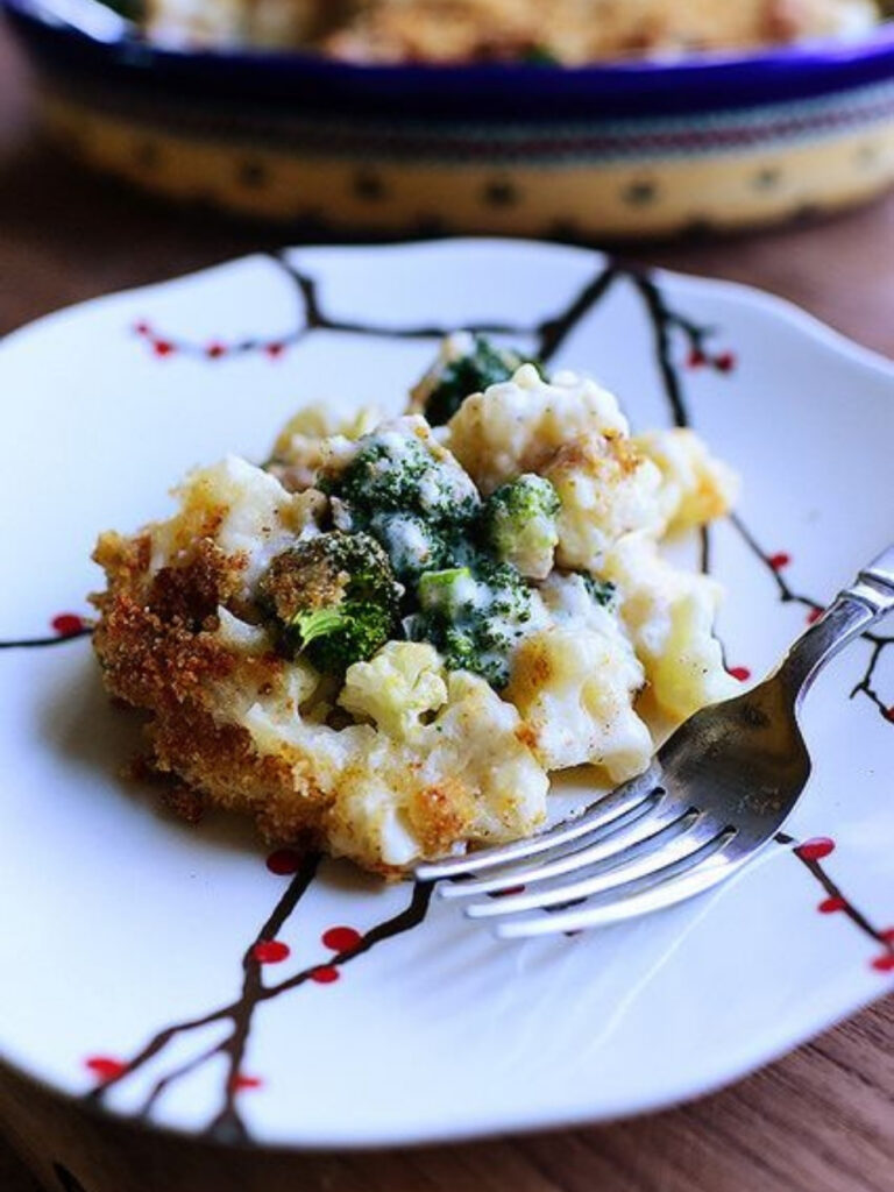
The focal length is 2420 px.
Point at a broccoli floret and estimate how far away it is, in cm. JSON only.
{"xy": [405, 481], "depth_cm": 42.9}
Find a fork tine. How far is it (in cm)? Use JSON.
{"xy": [611, 878], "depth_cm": 39.6}
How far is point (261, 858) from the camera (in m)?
0.407
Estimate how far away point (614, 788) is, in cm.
42.1
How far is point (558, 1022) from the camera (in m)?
0.371
